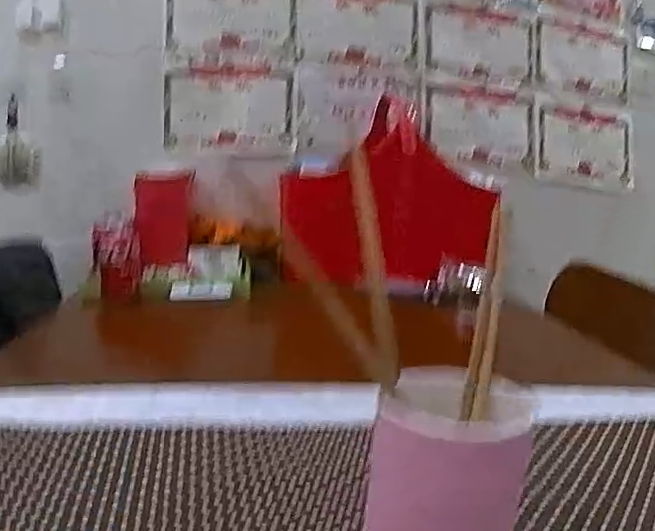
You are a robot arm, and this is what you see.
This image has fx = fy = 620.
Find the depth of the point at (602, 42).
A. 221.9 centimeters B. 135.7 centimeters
B
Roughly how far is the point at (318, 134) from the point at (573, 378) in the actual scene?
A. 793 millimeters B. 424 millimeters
A
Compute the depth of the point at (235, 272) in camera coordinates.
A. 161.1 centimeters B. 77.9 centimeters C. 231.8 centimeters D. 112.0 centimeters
D
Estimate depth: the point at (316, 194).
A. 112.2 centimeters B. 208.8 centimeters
A
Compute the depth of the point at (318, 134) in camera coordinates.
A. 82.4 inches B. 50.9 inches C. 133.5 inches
B
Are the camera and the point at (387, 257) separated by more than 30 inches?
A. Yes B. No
A
